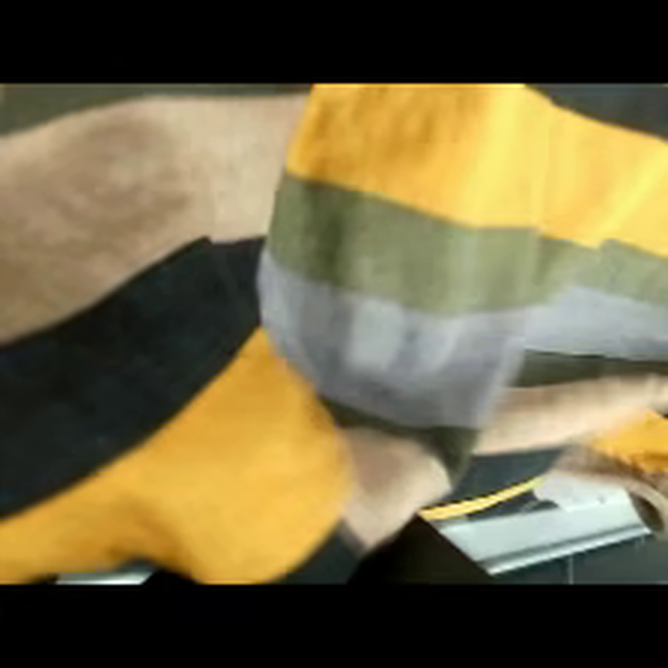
Input: Distance of the point at (547, 514) from camera < 80 centimetres?
a. Yes
b. No
Output: a
Input: Estimate depth: the point at (577, 514).
a. 83.3 centimetres
b. 42.1 centimetres
Output: b
Input: How far does the point at (574, 523) lie from the point of view of this shot?
a. 28.1 centimetres
b. 65.1 centimetres
c. 42.8 centimetres
d. 18.5 centimetres
Output: c
Input: At what distance from the camera does the point at (594, 517) appear?
a. 88.1 centimetres
b. 11.2 centimetres
c. 22.3 centimetres
d. 44.4 centimetres
Output: d
